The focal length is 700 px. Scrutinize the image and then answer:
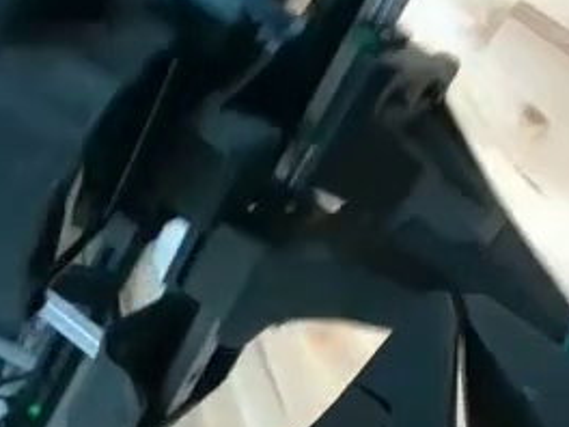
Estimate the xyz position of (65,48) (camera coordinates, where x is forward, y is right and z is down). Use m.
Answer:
(0.121, -0.035, -0.027)

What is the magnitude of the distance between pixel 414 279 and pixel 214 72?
0.062 metres

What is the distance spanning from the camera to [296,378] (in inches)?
19.28

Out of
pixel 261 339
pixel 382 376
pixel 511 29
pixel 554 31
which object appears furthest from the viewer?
pixel 261 339

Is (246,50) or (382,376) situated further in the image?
(246,50)

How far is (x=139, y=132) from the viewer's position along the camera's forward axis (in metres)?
0.151

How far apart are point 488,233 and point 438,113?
0.040 meters

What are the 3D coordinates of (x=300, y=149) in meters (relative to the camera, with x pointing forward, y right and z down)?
(0.162, 0.004, -0.015)

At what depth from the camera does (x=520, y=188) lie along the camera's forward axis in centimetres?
36.2

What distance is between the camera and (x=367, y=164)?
14.9cm

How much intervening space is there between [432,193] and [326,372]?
0.330 meters

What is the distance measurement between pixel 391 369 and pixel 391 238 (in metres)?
0.083

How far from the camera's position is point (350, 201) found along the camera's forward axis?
15.4cm

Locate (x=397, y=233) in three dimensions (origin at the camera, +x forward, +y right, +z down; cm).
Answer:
(15.7, 2.6, 0.5)

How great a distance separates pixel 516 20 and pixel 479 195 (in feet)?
0.904

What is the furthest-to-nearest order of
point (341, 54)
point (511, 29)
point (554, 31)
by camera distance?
point (511, 29) → point (554, 31) → point (341, 54)

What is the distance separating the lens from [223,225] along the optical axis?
0.157 m

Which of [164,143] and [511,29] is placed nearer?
[164,143]

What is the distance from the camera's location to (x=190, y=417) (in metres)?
0.606

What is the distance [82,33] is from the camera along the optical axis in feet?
0.411

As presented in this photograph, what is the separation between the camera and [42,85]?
0.117m

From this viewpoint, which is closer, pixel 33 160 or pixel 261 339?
pixel 33 160
